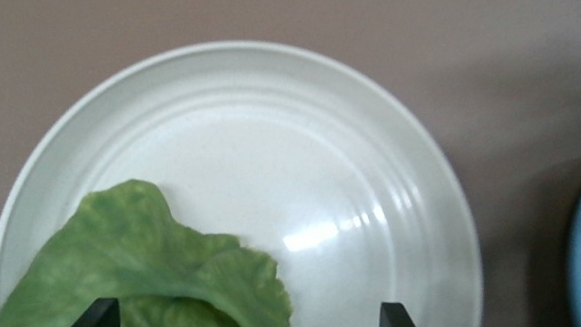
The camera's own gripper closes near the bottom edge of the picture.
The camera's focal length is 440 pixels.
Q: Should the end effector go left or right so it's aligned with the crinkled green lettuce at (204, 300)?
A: To line up with the crinkled green lettuce at (204, 300), the gripper must shift left.
